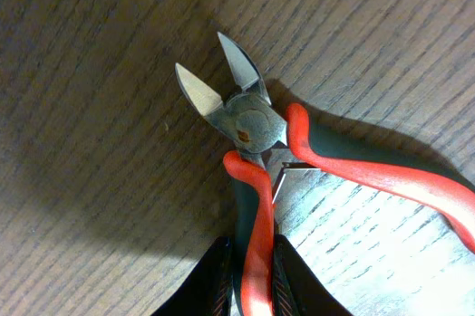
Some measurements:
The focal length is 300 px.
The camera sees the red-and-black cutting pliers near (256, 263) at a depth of 9 cm.
